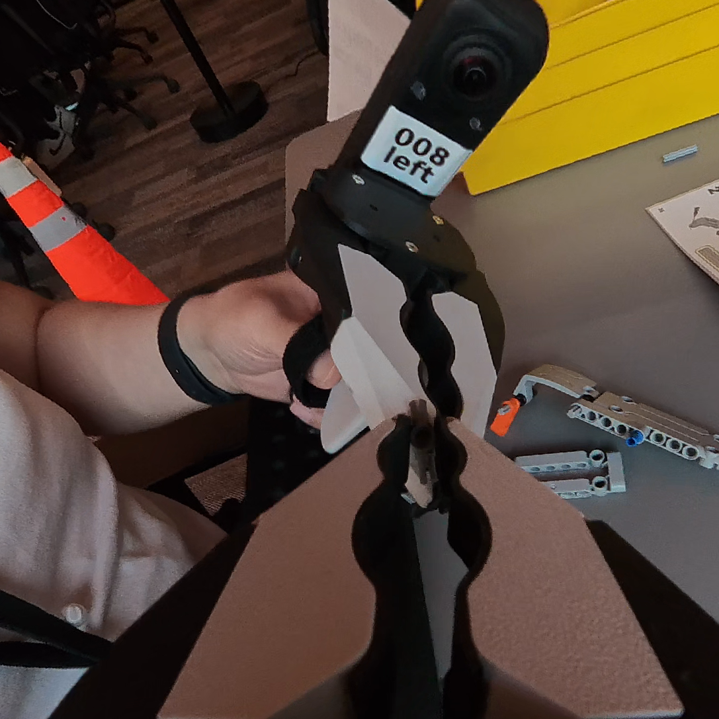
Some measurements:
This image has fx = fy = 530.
Which is nearest the camera out of the spot at pixel x=559, y=321 and the spot at pixel x=11, y=265? Tell me briefly.

Going with the spot at pixel x=559, y=321.

What's the distance to the spot at pixel x=352, y=485 from the camera position (inches)? Tell me briefly.

Roughly 4.1 in.

Of the spot at pixel x=526, y=247 and the spot at pixel x=389, y=339, which one is farther from the camera? Answer in a sentence.

The farther one is the spot at pixel x=526, y=247.

which one closer to camera, the spot at pixel x=467, y=530 or the spot at pixel x=335, y=700? Tell me briefly.

Looks like the spot at pixel x=335, y=700.

What's the distance between the spot at pixel x=389, y=339 and the spot at pixel x=526, y=247 (inches)? Answer in a sentence.

That's roughly 10.3 in.

